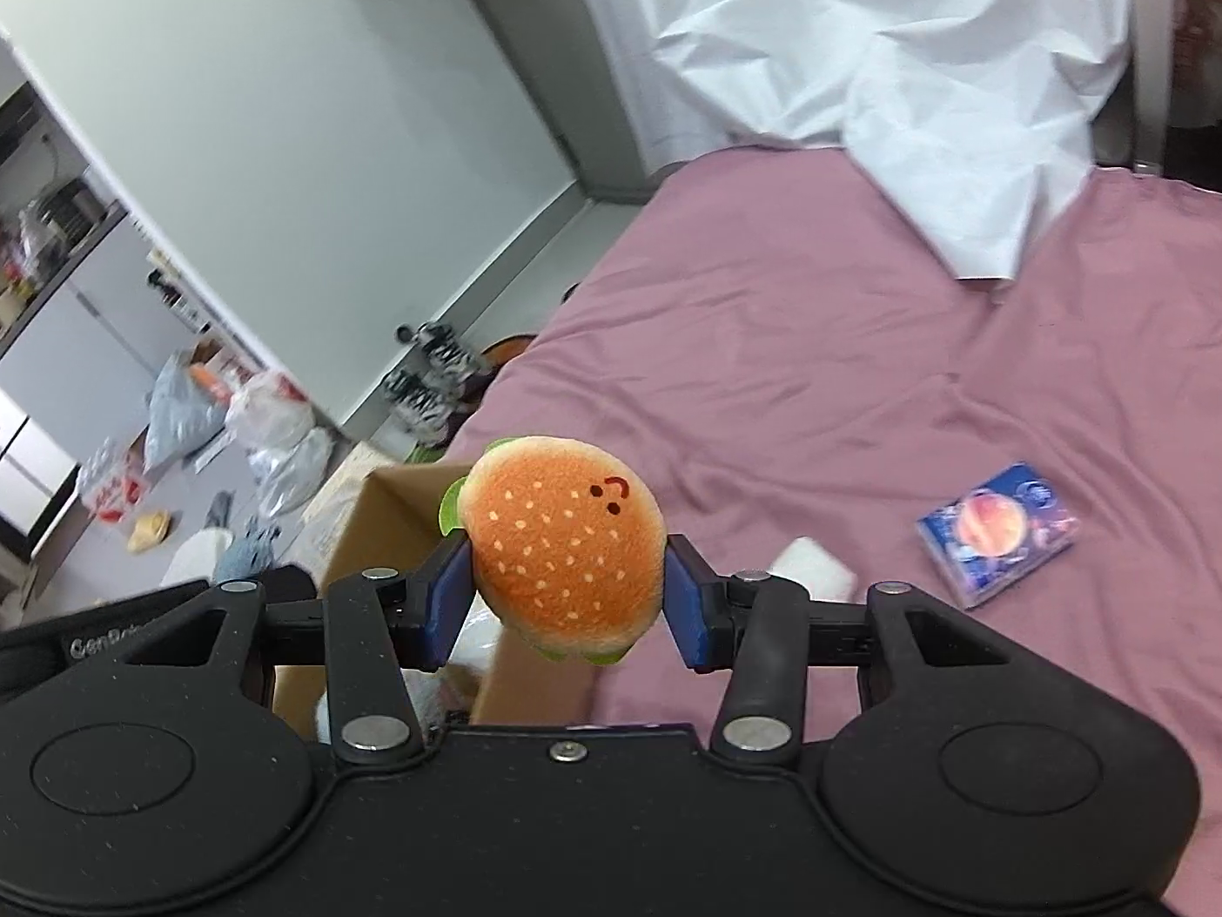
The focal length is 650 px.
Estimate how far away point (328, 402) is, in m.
1.441
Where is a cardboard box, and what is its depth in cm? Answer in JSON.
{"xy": [392, 529], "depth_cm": 42.8}
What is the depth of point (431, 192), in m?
1.482
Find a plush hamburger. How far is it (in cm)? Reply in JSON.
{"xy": [567, 532], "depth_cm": 12.5}
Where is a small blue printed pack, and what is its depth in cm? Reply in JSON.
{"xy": [1011, 524], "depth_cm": 25.5}
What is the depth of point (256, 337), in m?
1.292
